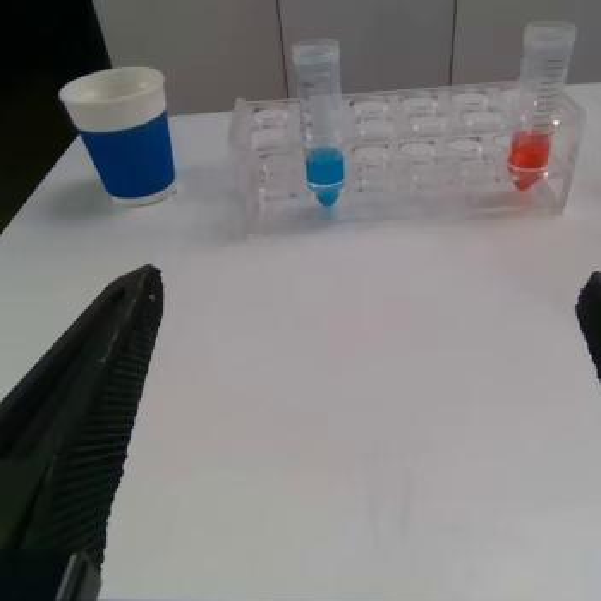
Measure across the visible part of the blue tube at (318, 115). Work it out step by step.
Physical size ≈ 11.1 cm
Edge pixels: (315, 40), (323, 206)
Size in the image = √((323 - 315)² + (206 - 40)²) = 166 px
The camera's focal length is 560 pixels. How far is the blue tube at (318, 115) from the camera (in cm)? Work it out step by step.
Depth = focal length × physical size / size in the image = 560 × 11.1 / 166 = 37.4 cm
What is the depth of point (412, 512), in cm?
24.0
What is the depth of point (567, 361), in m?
0.30
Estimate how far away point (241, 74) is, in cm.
128.2
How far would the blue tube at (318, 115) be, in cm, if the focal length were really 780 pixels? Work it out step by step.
Depth = focal length × physical size / size in the image = 780 × 11.1 / 166 = 52.2 cm
